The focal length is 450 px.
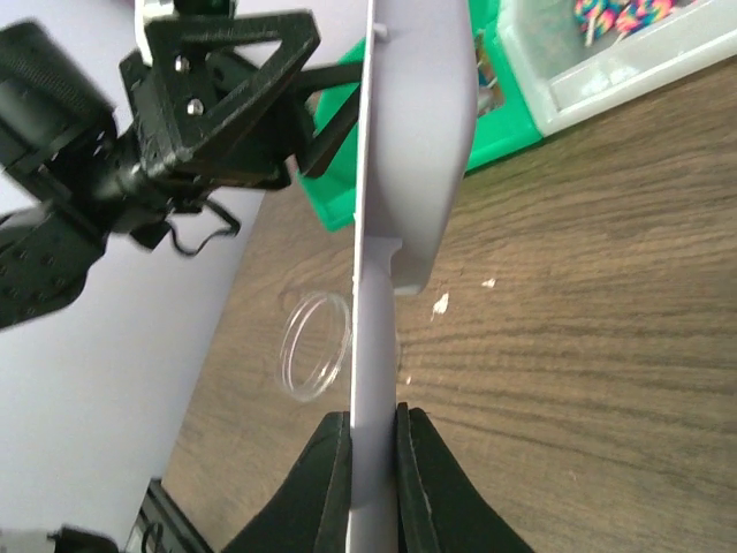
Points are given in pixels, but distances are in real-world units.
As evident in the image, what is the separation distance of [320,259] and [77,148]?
283 mm

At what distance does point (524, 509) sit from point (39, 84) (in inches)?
13.26

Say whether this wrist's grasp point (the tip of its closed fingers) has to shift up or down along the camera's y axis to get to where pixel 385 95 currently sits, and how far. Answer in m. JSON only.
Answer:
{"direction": "up", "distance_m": 0.070}

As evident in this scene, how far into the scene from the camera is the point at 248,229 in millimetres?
830

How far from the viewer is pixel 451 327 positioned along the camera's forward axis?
12.21 inches

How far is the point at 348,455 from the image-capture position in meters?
0.077

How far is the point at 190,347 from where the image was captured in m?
0.745

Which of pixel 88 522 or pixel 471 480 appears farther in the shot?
pixel 88 522

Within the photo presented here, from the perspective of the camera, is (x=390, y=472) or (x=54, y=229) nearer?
(x=390, y=472)

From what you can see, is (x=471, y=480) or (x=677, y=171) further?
(x=471, y=480)

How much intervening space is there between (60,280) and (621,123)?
35.1 cm

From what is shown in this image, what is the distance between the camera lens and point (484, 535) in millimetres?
52

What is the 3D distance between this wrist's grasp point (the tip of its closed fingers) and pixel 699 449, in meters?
0.158

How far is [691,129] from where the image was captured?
0.229m

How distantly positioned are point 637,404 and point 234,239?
0.721 meters

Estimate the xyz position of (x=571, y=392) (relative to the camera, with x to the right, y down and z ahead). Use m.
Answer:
(0.104, 0.059, 0.227)

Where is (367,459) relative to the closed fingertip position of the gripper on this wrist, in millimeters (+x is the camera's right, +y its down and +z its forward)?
(-1, -3, -18)

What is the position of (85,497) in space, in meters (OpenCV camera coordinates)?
(-0.406, 0.319, 0.643)

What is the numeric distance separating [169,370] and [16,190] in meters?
0.338

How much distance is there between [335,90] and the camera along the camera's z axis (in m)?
0.482

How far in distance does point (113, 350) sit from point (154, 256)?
16.0 centimetres

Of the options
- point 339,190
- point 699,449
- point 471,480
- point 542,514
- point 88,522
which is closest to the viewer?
point 699,449

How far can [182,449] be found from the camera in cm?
64.0

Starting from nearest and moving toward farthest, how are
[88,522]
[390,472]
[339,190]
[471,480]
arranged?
[390,472]
[471,480]
[339,190]
[88,522]

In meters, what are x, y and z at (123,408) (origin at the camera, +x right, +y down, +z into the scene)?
(-0.370, 0.201, 0.680)

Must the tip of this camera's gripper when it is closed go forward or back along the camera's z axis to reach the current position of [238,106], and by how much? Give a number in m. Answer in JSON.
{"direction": "forward", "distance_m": 0.105}

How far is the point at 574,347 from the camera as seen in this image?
0.235 m
